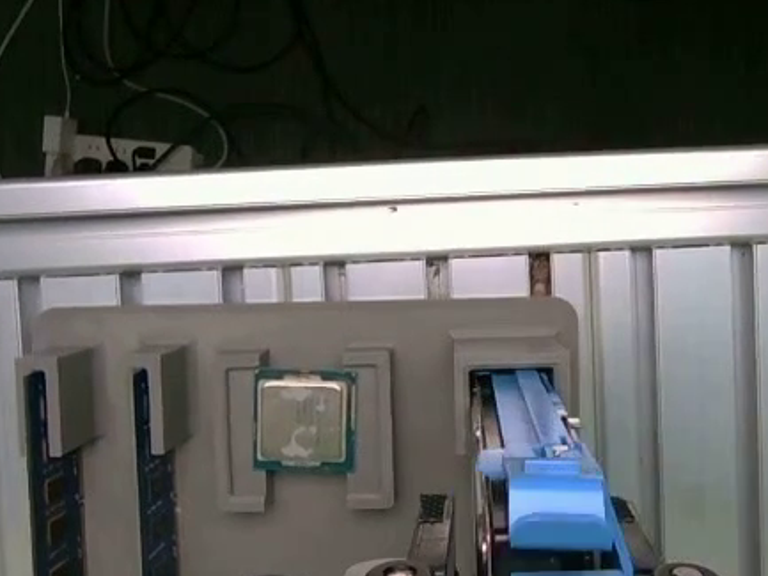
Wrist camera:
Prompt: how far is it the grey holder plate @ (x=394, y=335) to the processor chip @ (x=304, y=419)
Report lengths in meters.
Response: I'd say 0.045 m.

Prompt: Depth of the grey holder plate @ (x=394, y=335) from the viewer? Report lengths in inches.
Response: That's 10.6 in.

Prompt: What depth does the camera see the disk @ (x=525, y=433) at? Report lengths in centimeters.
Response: 17.2 cm from the camera.

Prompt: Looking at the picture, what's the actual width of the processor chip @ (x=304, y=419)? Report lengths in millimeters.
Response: 36 mm wide.

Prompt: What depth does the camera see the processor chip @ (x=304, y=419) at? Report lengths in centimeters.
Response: Roughly 25.6 cm.

